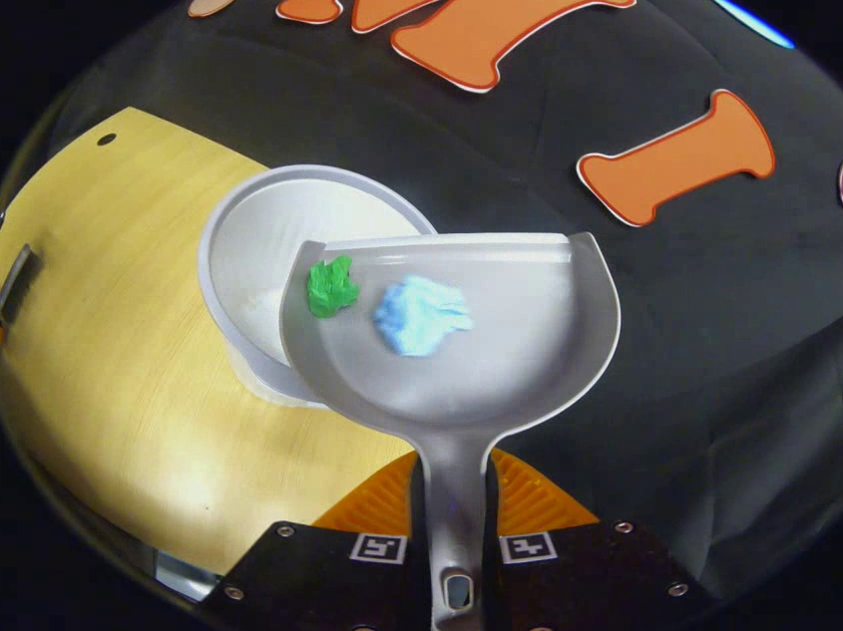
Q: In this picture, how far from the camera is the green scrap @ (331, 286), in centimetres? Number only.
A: 16.5
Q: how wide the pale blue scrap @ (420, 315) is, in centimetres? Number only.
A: 5.0
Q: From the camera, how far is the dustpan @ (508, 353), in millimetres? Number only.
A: 164
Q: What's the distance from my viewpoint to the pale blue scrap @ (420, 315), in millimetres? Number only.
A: 164
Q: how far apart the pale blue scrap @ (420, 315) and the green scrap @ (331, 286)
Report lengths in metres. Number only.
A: 0.052
